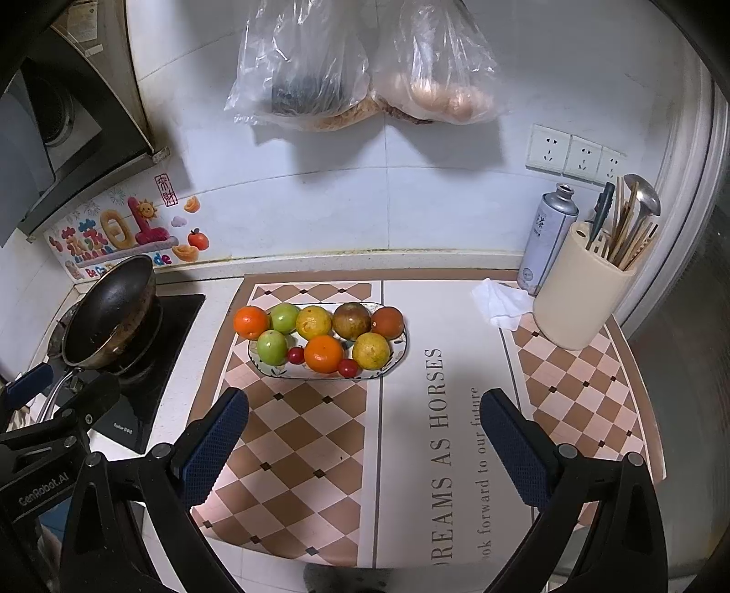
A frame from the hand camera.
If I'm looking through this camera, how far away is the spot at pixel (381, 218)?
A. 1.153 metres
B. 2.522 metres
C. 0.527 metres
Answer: C
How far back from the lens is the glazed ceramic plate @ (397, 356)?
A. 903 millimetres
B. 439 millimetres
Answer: B
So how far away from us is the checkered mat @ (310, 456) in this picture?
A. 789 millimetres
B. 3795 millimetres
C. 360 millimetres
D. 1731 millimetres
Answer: C
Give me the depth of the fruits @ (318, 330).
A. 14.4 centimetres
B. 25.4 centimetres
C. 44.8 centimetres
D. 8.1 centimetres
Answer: C
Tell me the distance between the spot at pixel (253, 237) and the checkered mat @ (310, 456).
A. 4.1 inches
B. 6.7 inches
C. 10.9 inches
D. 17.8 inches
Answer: D
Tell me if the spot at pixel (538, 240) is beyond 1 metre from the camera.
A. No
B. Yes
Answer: A
